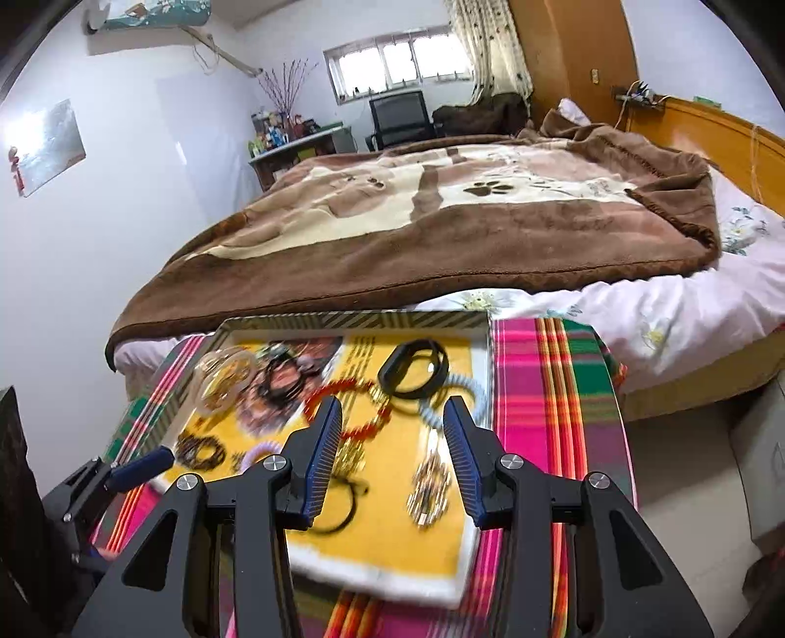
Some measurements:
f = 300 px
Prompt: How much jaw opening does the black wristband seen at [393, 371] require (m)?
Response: 0.058 meters

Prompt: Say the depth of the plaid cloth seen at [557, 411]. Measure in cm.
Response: 20.7 centimeters

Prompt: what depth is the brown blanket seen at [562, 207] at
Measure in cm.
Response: 57.0 centimeters

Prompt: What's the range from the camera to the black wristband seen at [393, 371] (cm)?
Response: 25.9 centimeters

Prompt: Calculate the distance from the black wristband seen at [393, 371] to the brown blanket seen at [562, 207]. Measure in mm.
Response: 593 millimeters

